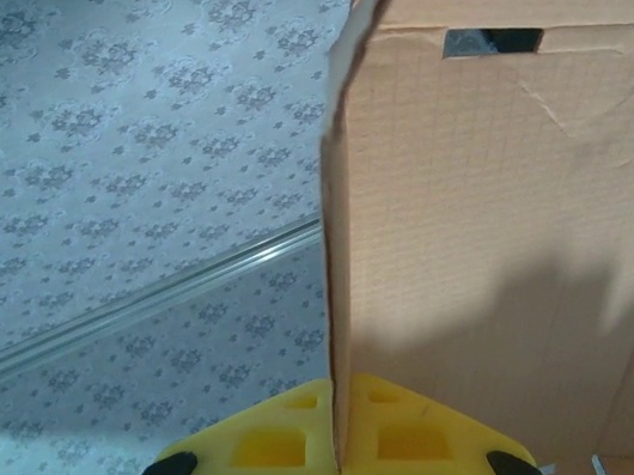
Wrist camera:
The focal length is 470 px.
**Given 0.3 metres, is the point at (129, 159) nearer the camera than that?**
Nope.

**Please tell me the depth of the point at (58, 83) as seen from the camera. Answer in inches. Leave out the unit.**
18.5

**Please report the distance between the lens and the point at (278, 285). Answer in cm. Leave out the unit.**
81.8

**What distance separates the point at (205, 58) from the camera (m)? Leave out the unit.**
0.510

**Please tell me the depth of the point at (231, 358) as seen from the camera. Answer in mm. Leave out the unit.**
765

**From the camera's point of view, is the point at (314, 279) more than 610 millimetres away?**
Yep.

